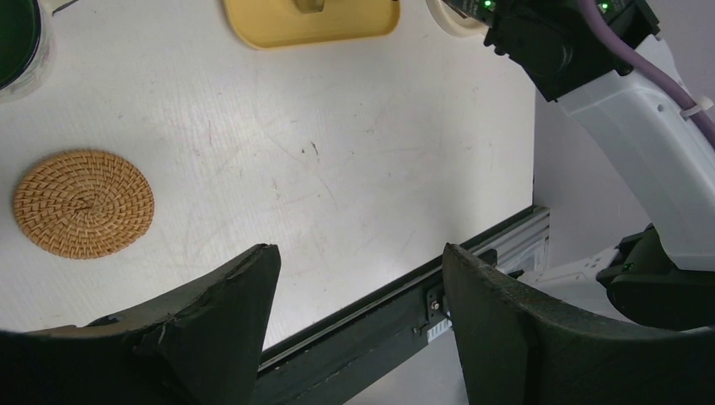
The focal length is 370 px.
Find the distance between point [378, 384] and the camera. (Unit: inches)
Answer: ~24.0 inches
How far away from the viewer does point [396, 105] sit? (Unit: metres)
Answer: ~0.505 metres
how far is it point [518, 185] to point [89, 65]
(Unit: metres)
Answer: ~0.690 metres
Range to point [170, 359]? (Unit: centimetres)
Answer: ~6.9 centimetres
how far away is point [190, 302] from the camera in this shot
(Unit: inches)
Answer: ~3.4 inches
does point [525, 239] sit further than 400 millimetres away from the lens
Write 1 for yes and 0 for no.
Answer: 1
